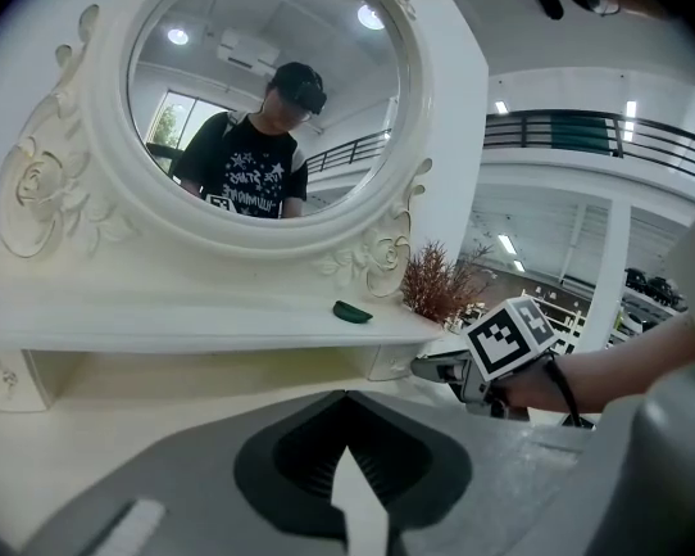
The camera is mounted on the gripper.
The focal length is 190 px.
If I drew a straight line from the point at <437, 379> to the drawer at <387, 360>, how long would it be? Answer in a sentence.

The 3D distance between the point at <437, 379> and the drawer at <387, 360> comes to 3.0 inches.

Of the two, the drawer at <387, 360> and the point at <266, 229>, which is closest to the camera? Answer in a sentence.

Comparing the drawer at <387, 360> with the point at <266, 229>, the nearer to the camera is the point at <266, 229>.

Depth-wise, which is further back, the point at <391, 156> or the point at <437, 379>? Answer in a sentence.

Of the point at <391, 156> and the point at <437, 379>, the more distant from the viewpoint is the point at <391, 156>.

